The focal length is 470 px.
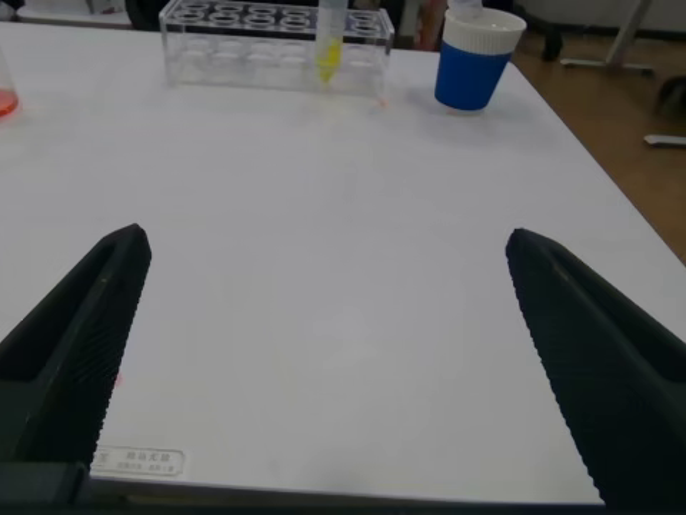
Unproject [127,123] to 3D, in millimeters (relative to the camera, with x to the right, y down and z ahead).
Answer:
(-207, -129, 428)

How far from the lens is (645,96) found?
8.535 ft

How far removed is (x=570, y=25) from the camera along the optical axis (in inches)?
131.01

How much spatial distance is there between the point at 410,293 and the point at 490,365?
6.6 centimetres

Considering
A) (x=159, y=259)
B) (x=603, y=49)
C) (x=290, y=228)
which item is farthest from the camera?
(x=603, y=49)

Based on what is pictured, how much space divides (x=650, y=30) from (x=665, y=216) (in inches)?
94.54

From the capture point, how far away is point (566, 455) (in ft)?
0.792

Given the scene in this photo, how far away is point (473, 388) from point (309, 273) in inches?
4.82

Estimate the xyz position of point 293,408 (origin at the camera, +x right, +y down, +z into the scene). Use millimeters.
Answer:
(-26, 78, 237)

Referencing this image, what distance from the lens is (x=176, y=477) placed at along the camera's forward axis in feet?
0.660

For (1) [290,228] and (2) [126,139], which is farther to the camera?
(2) [126,139]

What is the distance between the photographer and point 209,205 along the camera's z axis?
13.86 inches

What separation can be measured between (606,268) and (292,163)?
0.846 ft

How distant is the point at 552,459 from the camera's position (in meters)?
0.239

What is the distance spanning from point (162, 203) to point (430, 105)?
325mm

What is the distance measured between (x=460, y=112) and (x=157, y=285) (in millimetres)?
384

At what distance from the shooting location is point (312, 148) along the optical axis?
0.433m

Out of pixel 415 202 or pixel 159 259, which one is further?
pixel 415 202

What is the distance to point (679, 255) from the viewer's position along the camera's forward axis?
5.220 ft

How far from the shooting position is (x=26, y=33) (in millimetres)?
566

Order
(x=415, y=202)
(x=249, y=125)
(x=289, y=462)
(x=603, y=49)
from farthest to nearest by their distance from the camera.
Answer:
(x=603, y=49), (x=249, y=125), (x=415, y=202), (x=289, y=462)

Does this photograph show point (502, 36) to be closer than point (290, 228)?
No

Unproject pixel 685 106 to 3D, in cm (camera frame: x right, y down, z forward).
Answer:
(173.4, -76.8, 255.1)
